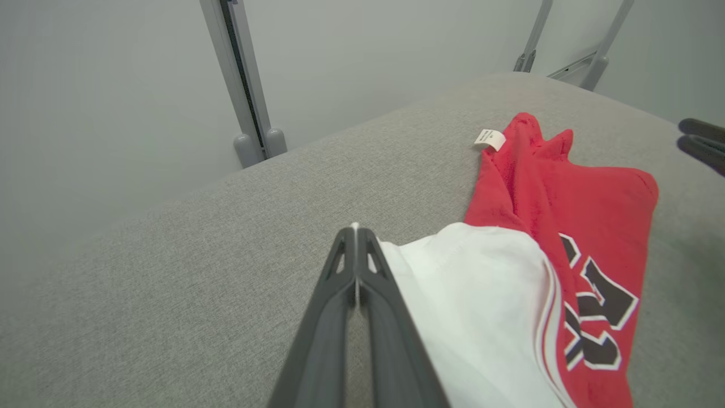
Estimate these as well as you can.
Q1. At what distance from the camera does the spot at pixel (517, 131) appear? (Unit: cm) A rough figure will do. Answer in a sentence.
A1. Looking through the camera, the spot at pixel (517, 131) is about 31 cm away.

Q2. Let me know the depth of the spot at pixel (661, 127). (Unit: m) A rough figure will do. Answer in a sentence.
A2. Measured from the camera, the spot at pixel (661, 127) is 0.40 m away.

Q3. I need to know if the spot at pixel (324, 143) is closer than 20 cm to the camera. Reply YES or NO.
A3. NO.

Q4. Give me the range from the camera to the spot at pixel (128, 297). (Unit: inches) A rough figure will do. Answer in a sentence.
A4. The depth of the spot at pixel (128, 297) is 8 in.

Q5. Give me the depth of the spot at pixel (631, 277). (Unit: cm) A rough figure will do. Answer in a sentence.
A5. From where the picture was taken, the spot at pixel (631, 277) is about 19 cm away.

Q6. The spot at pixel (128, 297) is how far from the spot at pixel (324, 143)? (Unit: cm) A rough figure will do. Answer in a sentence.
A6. The spot at pixel (324, 143) and the spot at pixel (128, 297) are 26 cm apart.

